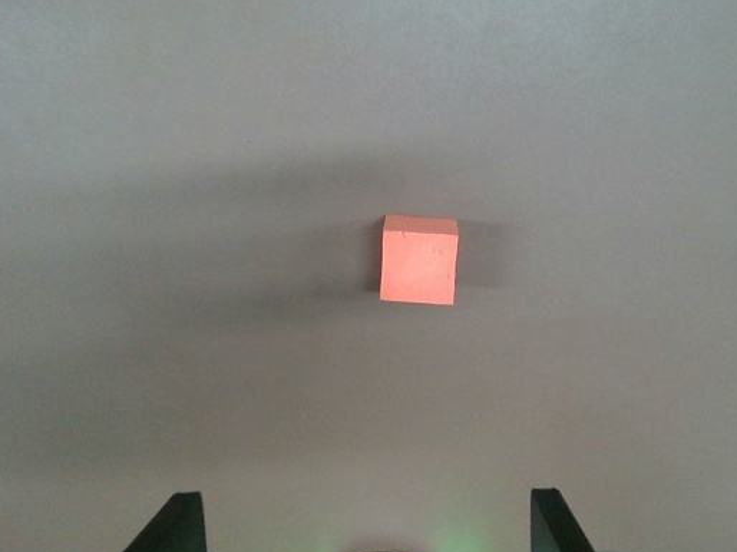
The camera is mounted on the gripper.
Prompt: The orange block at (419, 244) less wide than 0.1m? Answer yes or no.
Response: yes

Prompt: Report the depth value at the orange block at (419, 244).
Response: Maybe 44.6cm.

